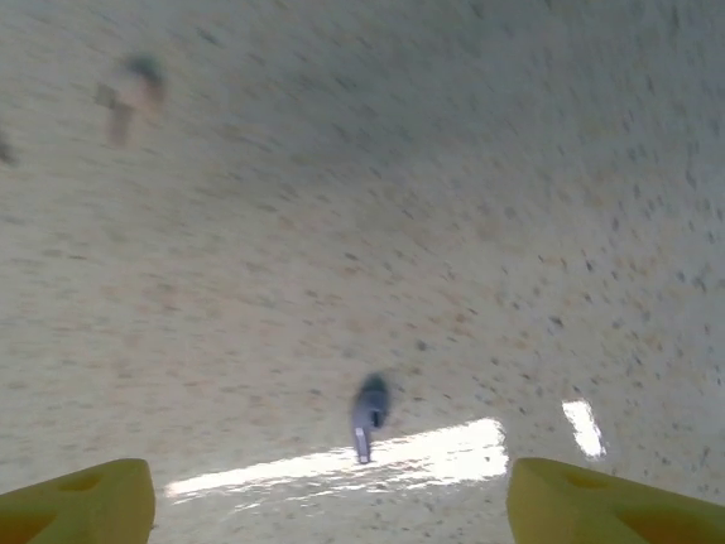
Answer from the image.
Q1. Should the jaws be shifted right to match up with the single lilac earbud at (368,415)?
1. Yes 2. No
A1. 1

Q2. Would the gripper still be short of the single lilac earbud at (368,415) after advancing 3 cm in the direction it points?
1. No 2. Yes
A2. 2

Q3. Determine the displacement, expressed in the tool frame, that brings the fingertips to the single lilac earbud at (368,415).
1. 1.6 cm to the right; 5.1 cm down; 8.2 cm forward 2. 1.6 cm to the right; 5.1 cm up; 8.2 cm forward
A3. 1

